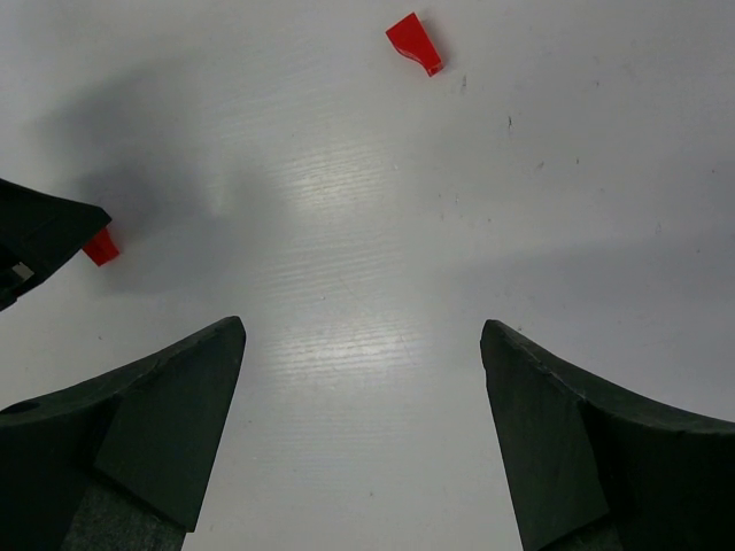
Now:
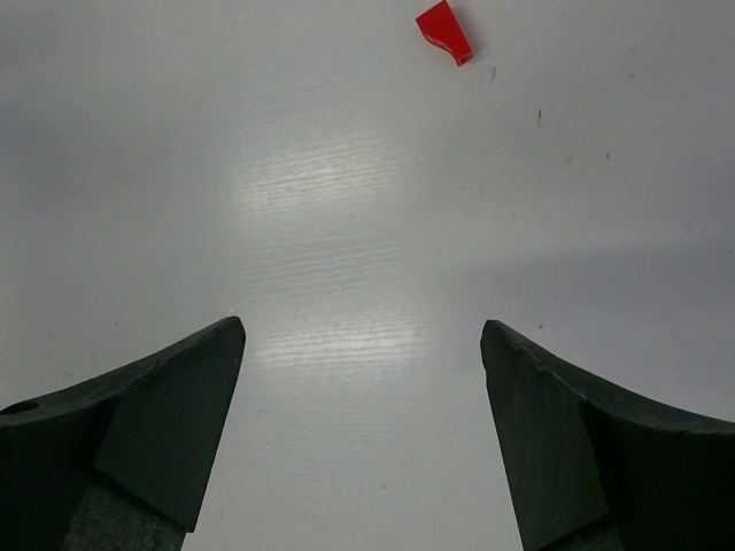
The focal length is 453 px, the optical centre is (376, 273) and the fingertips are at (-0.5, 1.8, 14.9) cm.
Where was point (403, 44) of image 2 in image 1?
[374, 56]
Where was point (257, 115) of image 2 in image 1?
[235, 128]
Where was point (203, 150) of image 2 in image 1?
[183, 165]
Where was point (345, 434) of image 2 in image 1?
[331, 442]
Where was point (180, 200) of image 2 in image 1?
[161, 214]
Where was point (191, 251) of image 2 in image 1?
[172, 265]
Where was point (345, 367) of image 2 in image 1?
[328, 376]
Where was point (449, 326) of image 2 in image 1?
[430, 331]
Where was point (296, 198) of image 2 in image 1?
[276, 209]
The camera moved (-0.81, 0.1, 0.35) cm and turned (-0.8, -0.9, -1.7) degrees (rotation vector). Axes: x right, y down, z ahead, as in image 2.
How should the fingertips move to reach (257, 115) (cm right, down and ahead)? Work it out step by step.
Same point in image 1: (235, 128)
Lens distortion: small, but there's too little parallax to triangulate reliably
Depth ≈ 29.6 cm
Right of the camera = (x - centre x) × depth / focal length = (257 - 376) × 29.6 / 453 = -7.8 cm
Down from the camera = (y - centre y) × depth / focal length = (115 - 273) × 29.6 / 453 = -10.3 cm
From the fingertips = (right, down, depth) - fingertips = (-7.8, -10.3, 29.6) - (-0.5, 1.8, 14.9) = (-7.3, -12.1, 14.7) cm
Is that point where the fingertips would close? no
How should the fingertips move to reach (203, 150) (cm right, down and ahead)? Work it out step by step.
Same point in image 1: (183, 165)
Lens distortion: small
Corrected for the turn = (183, 165) rotated by (0.8, 0.9, 1.7) degrees = (194, 153)
Parallax in x = 194 - 203 = -9 px, too small to triangulate
Depth ≈ 31.0 cm
Right of the camera = (x - centre x) × depth / focal length = (203 - 376) × 31.0 / 453 = -11.8 cm
Down from the camera = (y - centre y) × depth / focal length = (150 - 273) × 31.0 / 453 = -8.4 cm
From the fingertips = (right, down, depth) - fingertips = (-11.8, -8.4, 31.0) - (-0.5, 1.8, 14.9) = (-11.3, -10.2, 16.1) cm
Is that point where the fingertips would close? no
